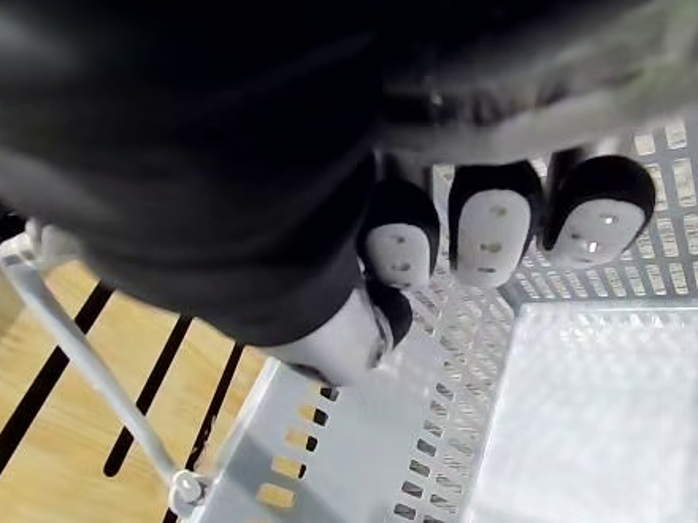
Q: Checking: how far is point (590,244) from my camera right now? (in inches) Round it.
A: Approx. 4in.
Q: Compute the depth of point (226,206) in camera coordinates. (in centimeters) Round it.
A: Approx. 7cm.
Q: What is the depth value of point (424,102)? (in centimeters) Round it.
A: Approx. 7cm.
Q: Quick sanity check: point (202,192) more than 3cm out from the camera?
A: Yes.
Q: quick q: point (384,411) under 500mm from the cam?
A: Yes.
